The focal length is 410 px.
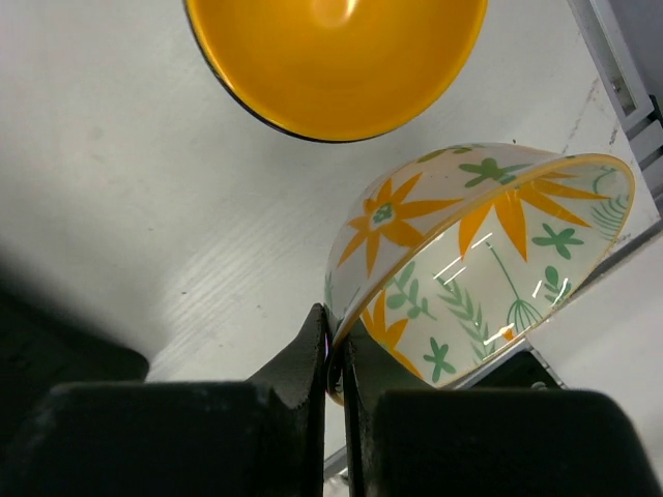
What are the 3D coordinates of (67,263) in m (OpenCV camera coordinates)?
(-0.167, 0.005, 0.248)

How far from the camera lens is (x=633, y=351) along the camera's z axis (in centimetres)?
35.6

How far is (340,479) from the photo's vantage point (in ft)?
1.17

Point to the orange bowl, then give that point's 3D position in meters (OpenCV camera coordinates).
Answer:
[332,62], at (-0.004, -0.095, 0.200)

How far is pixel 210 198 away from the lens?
24.5 cm

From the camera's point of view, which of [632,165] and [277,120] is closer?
[277,120]

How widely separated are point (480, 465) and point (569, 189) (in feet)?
0.51

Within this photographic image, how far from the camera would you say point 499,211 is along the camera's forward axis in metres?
0.18

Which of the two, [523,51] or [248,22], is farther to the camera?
[523,51]

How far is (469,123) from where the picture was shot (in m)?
0.25

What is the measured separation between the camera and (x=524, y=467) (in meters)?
0.03

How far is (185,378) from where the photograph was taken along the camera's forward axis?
0.30 meters

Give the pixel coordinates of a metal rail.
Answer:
(622,72)

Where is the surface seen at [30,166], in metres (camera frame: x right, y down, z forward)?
(-0.171, -0.049, 0.222)

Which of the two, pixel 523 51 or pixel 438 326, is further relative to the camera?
pixel 523 51

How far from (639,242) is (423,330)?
23.9 centimetres

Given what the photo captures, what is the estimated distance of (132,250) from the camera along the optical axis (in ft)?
0.82

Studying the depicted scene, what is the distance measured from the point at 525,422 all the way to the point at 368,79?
187 mm

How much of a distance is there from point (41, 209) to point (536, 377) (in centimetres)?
38.6
